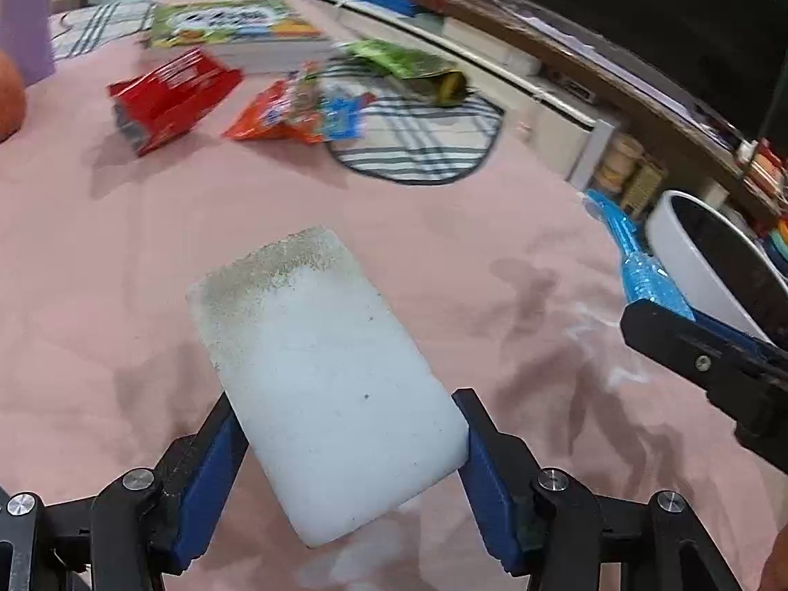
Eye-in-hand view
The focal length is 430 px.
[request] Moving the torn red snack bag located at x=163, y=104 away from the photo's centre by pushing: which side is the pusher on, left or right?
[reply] Right.
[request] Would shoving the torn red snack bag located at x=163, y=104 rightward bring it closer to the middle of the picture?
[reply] Yes.
